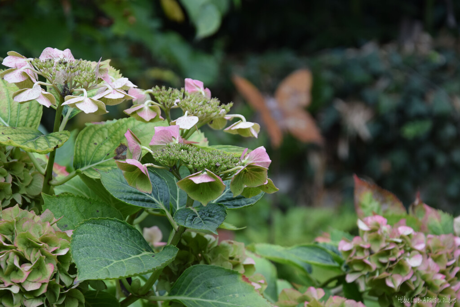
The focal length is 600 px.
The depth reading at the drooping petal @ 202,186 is 52.5 centimeters.
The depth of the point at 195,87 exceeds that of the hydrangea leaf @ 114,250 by 10.3 centimeters.
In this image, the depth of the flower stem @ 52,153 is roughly 57.5 centimeters.
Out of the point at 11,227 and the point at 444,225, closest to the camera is the point at 11,227.
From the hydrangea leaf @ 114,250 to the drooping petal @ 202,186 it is 9.6 centimeters.
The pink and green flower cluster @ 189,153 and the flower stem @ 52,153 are 14.0 centimeters apart.
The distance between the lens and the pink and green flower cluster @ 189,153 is 53.7 centimeters.
